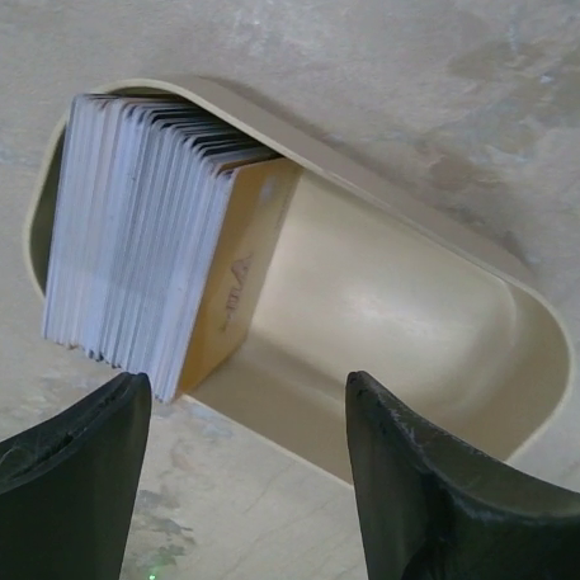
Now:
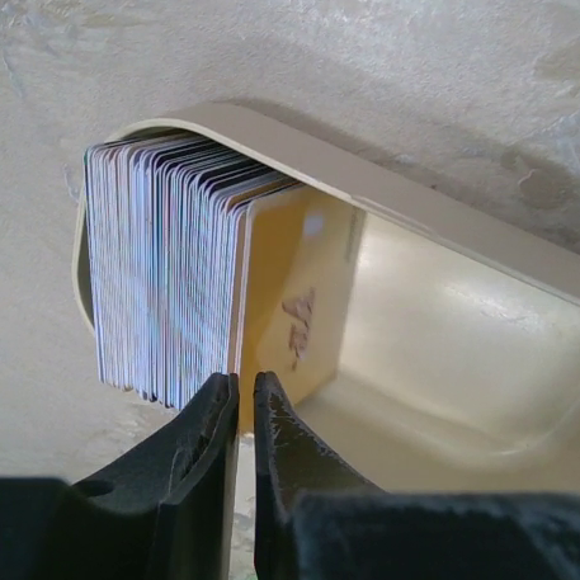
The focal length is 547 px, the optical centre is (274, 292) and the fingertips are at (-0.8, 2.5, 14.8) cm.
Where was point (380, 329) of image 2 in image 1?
[296, 294]
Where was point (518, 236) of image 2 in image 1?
[433, 212]
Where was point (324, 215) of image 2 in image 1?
[273, 185]
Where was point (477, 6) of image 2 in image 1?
[403, 7]
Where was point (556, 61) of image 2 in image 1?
[464, 62]
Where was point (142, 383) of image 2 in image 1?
[90, 342]
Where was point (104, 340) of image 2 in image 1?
[56, 296]
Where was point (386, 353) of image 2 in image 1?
[300, 317]
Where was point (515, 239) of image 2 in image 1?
[428, 211]
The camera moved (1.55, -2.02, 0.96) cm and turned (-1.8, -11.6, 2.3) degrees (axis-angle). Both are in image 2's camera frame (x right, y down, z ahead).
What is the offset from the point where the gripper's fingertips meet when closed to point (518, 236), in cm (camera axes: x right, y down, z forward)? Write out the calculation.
In image 1: (433, 212)
Lens distortion: small
With the camera's turn undone = (433, 212) rotated by (1.8, 11.6, -2.3) degrees = (560, 177)
Parallax in y = 177 − 236 = -59 px
Pixels from centre = 177 − 292 = -115 px
Depth = (focal length × move down − pixels from centre × move ahead) / parallax = (547 × (-2.02) − (-115) × 0.96) / (-59) = (-1104.94 − (-110.4)) / (-59) = -994.54 / (-59) = 16.9 cm
Right of the camera = (x − centre x) × depth / focal length = (518 − 274) × 16.9 / 547 = 7.5 cm
Down from the camera = (y − centre y) × depth / focal length = (236 − 292) × 16.9 / 547 = -1.7 cm
Offset = (right, down, depth) − fingertips = (7.5, -1.7, 16.9) − (-0.8, 2.5, 14.8) = (8.3, -4.2, 2.1) cm
Between the fingers? no
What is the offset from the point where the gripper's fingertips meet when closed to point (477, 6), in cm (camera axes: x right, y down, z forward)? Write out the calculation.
In image 1: (403, 7)
Lens distortion: small
With the camera's turn undone = (403, 7) rotated by (1.8, 11.6, -2.3) degrees = (518, -44)
Parallax in y = -44 − 6 = -50 px
Pixels from centre = -44 − 292 = -336 px
Depth = (focal length × move down − pixels from centre × move ahead) / parallax = (547 × (-2.02) − (-336) × 0.96) / (-50) = (-1104.94 − (-322.56)) / (-50) = -782.38 / (-50) = 15.6 cm
Right of the camera = (x − centre x) × depth / focal length = (477 − 274) × 15.6 / 547 = 5.8 cm
Down from the camera = (y − centre y) × depth / focal length = (6 − 292) × 15.6 / 547 = -8.2 cm
Offset = (right, down, depth) − fingertips = (5.8, -8.2, 15.6) − (-0.8, 2.5, 14.8) = (6.6, -10.7, 0.8) cm
Between the fingers? no
